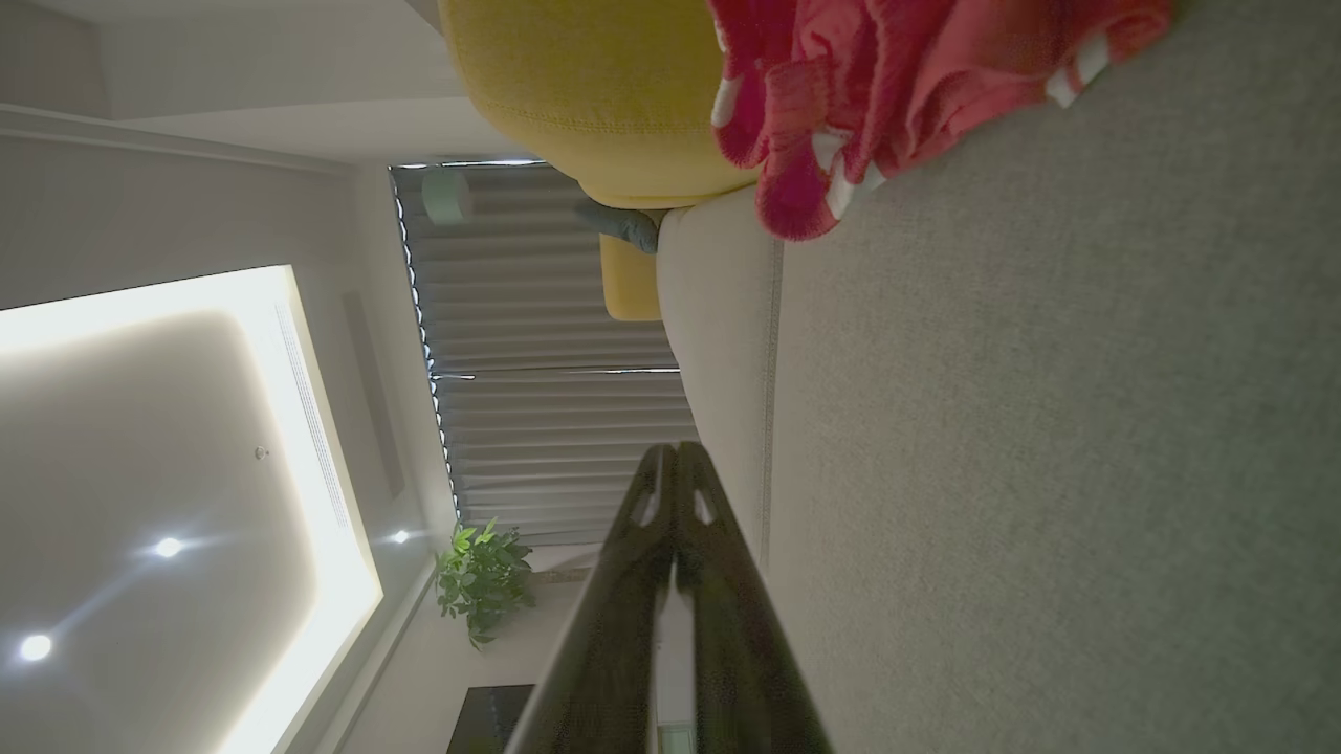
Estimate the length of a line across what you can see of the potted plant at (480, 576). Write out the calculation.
True size ≈ 69.3 cm
Endpoints: (441, 610), (518, 544)
Size in the image = sqrt((518 - 441)^2 + (610 - 544)^2) = 101 px
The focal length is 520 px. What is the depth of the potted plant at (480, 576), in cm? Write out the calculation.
Depth = focal length * true size / size in the image = 520 * 69.3 / 101 = 356.8 cm
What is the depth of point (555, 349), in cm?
390.6
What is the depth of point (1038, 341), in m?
0.141
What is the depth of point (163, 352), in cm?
208.1
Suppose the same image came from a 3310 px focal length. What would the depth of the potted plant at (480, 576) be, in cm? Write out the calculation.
Depth = focal length * true size / size in the image = 3310 * 69.3 / 101 = 2271.1 cm
